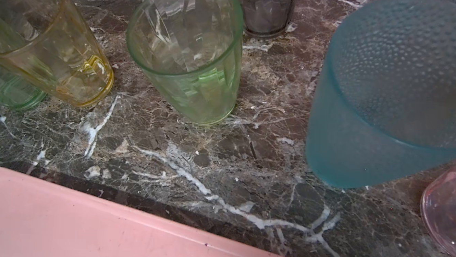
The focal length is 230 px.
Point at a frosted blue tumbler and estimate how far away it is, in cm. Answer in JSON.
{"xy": [439, 73], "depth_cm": 13.2}
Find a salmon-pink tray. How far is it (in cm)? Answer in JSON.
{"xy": [31, 246], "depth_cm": 21.0}
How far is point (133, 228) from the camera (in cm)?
20.4
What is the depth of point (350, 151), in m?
0.120
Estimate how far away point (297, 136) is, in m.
0.219
